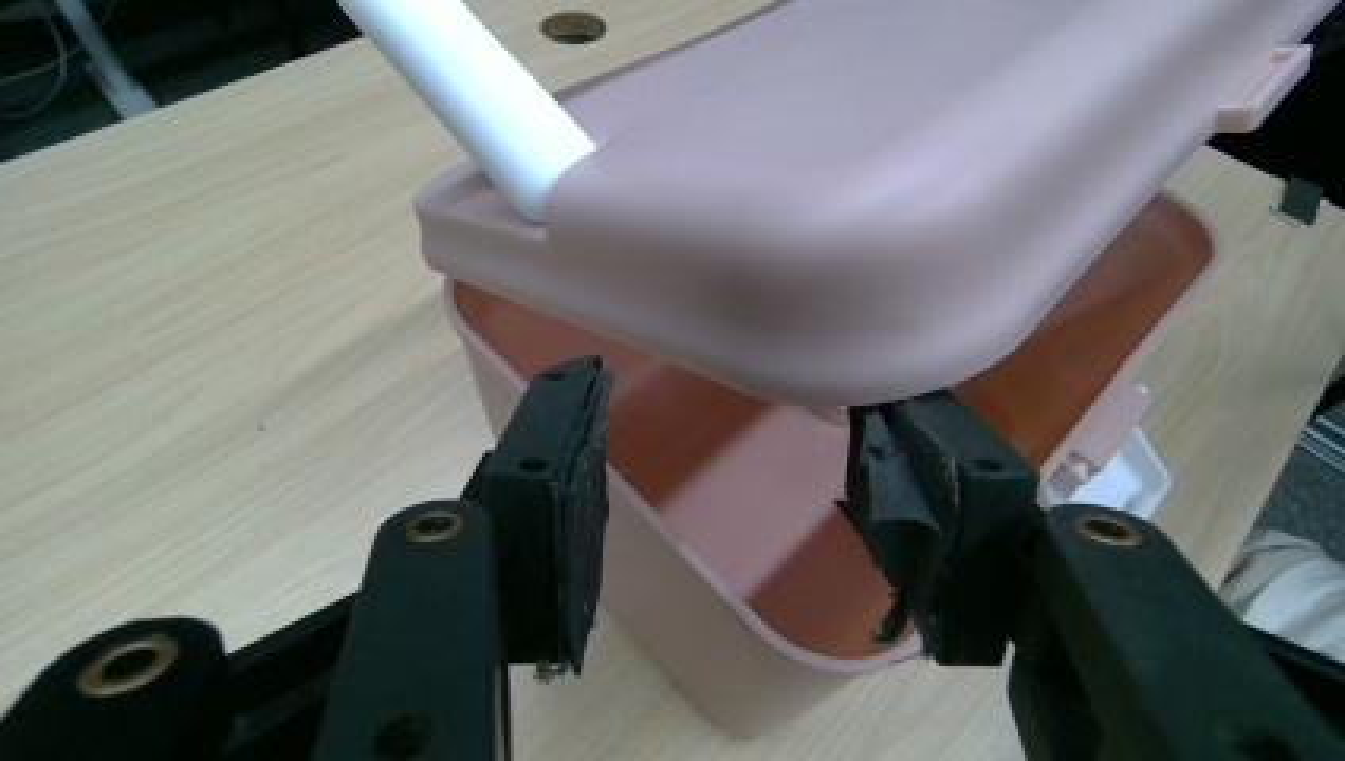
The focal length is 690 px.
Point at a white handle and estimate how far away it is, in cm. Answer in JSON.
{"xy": [496, 109], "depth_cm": 11.6}
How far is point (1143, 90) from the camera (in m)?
0.126
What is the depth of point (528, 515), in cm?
7.4
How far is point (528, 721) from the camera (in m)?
0.244
